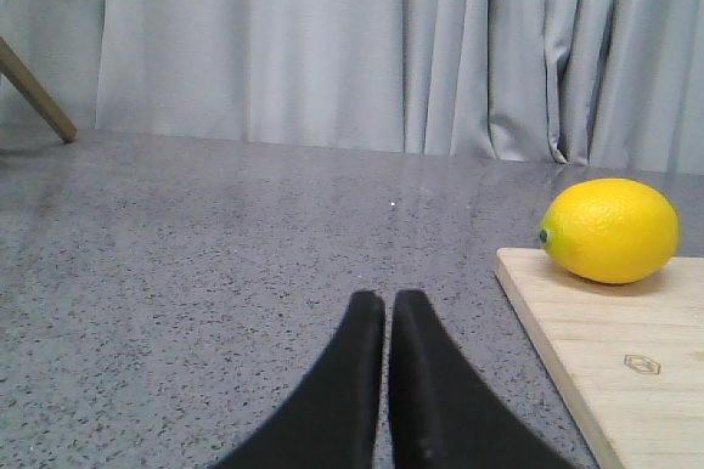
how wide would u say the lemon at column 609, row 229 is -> I'd estimate 0.080 m.
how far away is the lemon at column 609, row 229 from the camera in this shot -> 0.356 m from the camera.
